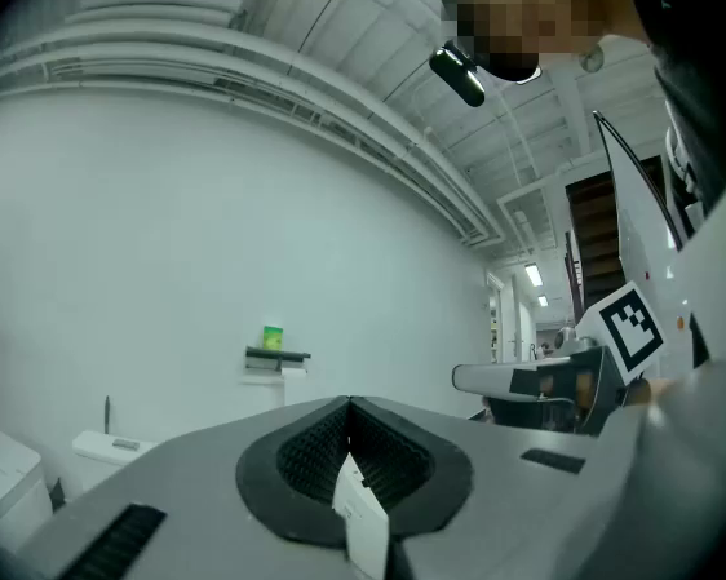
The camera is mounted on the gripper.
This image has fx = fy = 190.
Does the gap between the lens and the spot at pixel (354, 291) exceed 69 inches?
no
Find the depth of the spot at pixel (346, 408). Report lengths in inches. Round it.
4
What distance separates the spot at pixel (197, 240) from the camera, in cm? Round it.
72
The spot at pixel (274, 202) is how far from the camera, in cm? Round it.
100
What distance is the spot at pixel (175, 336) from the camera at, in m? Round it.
0.59
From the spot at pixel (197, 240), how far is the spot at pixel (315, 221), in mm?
670
